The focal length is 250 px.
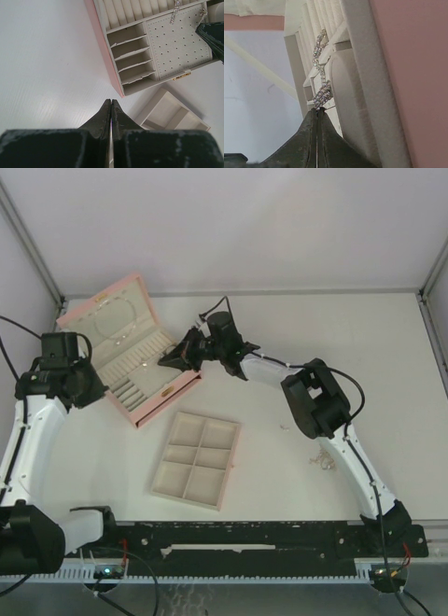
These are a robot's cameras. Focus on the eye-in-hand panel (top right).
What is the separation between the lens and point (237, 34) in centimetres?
50.6

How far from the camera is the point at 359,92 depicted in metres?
0.09

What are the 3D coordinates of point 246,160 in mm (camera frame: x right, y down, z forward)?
(-116, 98, 317)

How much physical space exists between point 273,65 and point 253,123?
0.18m

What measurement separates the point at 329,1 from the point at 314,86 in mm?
99

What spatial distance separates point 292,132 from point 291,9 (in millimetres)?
541

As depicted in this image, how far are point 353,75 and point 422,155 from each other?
0.03 m

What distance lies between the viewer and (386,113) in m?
0.07

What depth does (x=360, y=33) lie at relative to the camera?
76 mm

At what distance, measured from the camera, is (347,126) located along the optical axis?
0.332ft

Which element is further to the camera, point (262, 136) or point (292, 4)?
point (262, 136)

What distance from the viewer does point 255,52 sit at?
21.32 inches

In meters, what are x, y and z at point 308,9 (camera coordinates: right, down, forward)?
(-0.022, -0.060, 0.203)

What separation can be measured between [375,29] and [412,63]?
0.01m

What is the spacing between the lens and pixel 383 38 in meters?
0.07

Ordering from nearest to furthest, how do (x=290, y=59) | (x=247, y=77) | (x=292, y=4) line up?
(x=292, y=4) < (x=290, y=59) < (x=247, y=77)

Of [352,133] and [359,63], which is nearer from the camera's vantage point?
[359,63]

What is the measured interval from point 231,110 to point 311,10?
49.5 centimetres

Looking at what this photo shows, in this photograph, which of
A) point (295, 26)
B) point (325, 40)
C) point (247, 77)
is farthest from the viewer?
point (247, 77)

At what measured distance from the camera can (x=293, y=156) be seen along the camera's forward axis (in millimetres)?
81

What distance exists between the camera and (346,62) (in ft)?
0.29

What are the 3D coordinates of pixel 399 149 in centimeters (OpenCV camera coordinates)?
(1.8, 1.9, 7.3)
